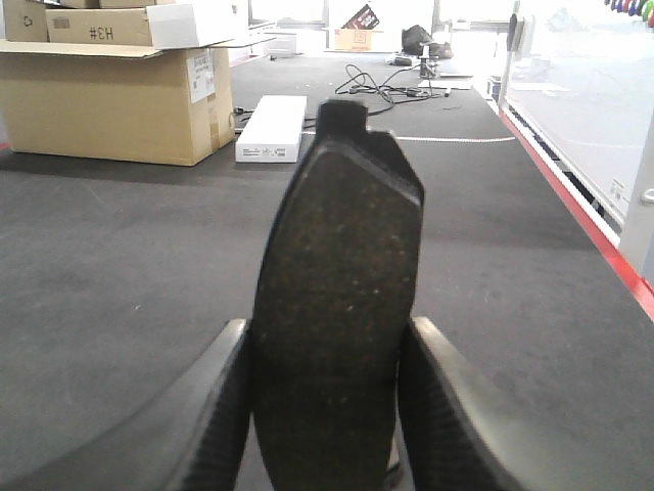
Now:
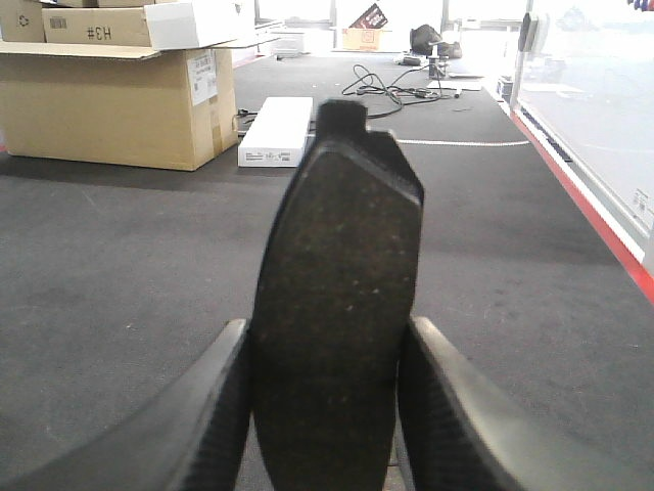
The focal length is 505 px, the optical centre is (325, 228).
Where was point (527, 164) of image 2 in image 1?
[513, 158]
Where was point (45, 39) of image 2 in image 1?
[48, 39]
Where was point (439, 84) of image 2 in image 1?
[430, 83]
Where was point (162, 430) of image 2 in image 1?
on the gripper
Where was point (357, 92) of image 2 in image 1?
[349, 91]
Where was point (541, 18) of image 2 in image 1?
[527, 20]
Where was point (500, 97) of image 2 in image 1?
[489, 96]
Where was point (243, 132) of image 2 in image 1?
[240, 129]
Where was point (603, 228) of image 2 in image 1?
[583, 217]
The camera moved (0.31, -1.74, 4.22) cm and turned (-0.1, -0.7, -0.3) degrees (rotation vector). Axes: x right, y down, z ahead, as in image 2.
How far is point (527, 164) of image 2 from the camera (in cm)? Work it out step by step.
In image 1: (513, 158)
Lens distortion: small
Corrected for the turn = (513, 158) rotated by (0.1, 0.7, 0.3) degrees = (520, 158)
Parallax in x = 520 − 527 = -7 px, too small to triangulate
Depth by eye ≈ 113.6 cm
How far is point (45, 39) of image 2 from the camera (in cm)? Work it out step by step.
In image 1: (48, 39)
Lens distortion: small
Corrected for the turn = (48, 39) rotated by (0.1, 0.7, 0.3) degrees = (57, 38)
Parallax in x = 57 − 45 = 12 px
Pixels from centre = 57 − 325 = -268 px
Depth = (focal length × move right − pixels from centre × move ahead) ÷ parallax = (505 × 0.31 − (-268) × 4.22) ÷ 12 = (156.55 − (-1130.96)) ÷ 12 = 1287.51 ÷ 12 = 107.3 cm
